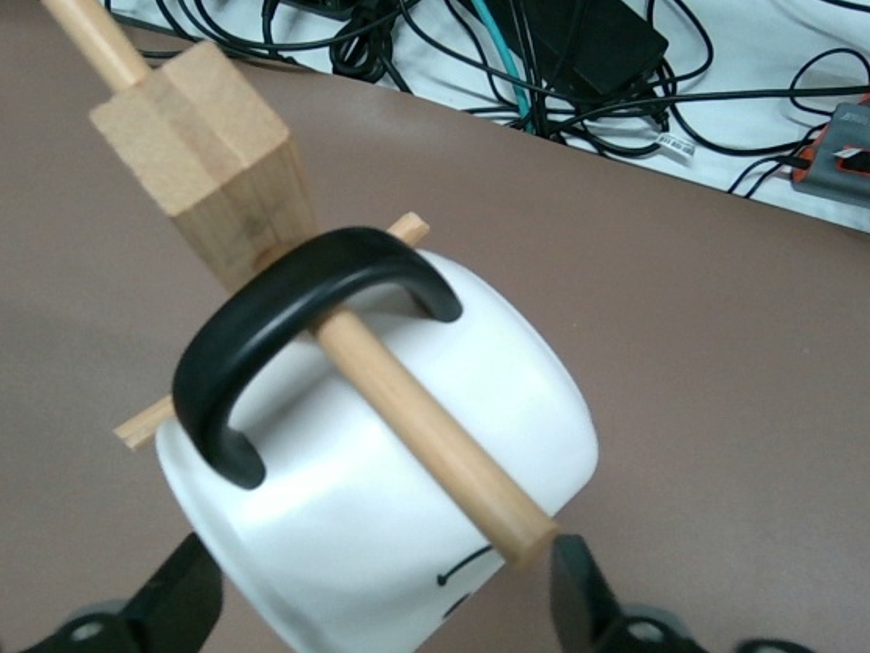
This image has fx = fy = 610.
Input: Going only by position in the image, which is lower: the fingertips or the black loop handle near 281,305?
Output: the fingertips
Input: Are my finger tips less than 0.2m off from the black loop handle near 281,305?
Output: yes
